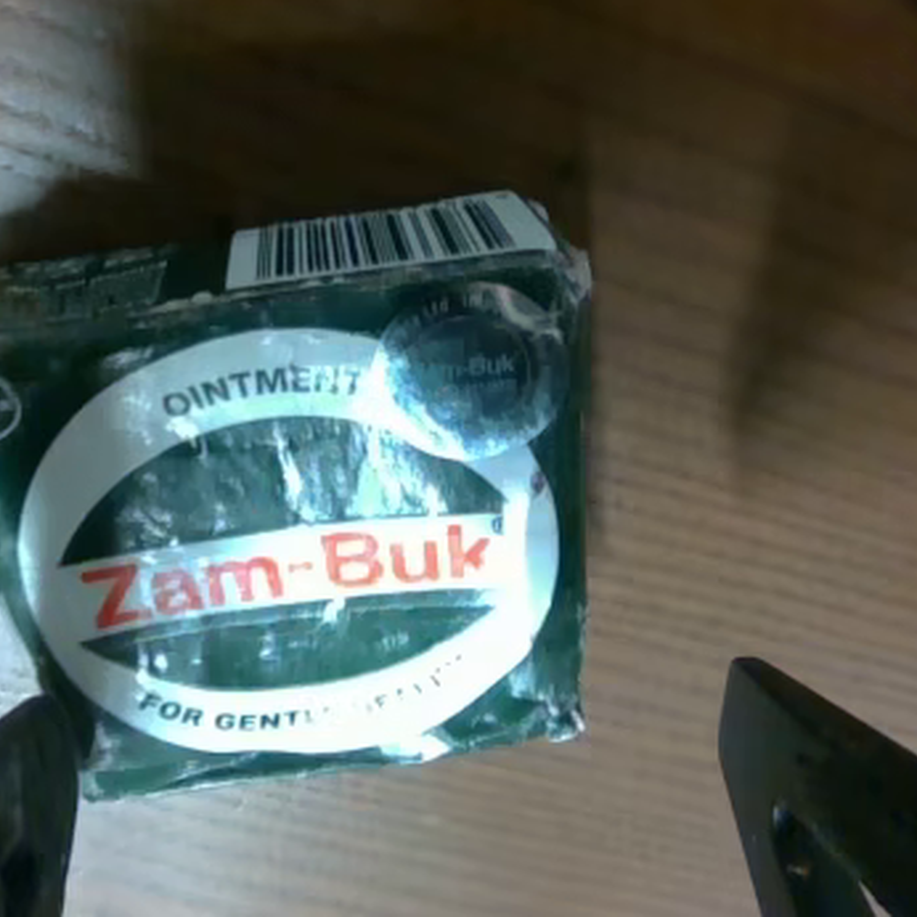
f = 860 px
Is the small green packet at pixel [247, 425] less than 70 millimetres away from the gripper tips or not?
[1] Yes
[2] No
1
